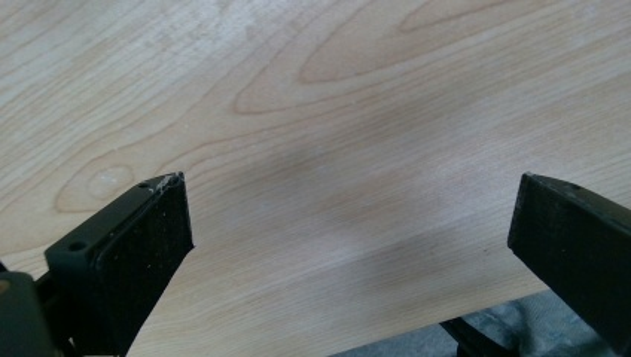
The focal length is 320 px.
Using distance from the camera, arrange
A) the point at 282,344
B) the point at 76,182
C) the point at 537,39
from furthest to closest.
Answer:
the point at 282,344
the point at 76,182
the point at 537,39

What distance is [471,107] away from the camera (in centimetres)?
11.9

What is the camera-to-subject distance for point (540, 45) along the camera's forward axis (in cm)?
11.0

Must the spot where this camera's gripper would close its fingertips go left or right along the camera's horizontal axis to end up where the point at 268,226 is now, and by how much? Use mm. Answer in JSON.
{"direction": "left", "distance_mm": 30}

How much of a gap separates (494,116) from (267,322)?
13.6 centimetres

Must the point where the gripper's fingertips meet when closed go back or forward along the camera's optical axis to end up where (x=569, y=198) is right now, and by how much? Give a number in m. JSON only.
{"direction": "back", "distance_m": 0.041}

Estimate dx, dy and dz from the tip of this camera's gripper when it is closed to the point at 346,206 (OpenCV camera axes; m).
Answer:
(0.003, 0.004, 0.022)

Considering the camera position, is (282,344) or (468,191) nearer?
(468,191)

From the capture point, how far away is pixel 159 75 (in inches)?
4.84

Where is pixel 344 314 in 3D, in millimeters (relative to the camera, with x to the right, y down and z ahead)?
(14, 65, 154)

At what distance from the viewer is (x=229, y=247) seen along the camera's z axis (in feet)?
0.479

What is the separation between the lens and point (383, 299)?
0.149 metres

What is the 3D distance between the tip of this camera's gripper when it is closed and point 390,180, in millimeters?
27

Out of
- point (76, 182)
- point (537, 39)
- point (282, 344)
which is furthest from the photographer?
point (282, 344)

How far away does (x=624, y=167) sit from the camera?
122mm

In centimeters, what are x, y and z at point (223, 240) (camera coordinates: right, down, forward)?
(-4.1, 2.8, 14.5)

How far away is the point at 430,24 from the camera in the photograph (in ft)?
0.362

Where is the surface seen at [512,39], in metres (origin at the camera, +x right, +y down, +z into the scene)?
(0.068, -0.048, 0.110)

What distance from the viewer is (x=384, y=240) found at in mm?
139

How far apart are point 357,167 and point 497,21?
6.9 cm

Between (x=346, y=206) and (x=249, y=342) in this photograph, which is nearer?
(x=346, y=206)

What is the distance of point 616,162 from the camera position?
121mm

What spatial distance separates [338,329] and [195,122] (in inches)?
4.57

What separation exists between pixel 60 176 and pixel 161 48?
7.5cm

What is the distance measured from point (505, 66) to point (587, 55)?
0.088 feet

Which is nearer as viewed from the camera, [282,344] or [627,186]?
[627,186]

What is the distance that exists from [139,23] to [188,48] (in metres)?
0.020
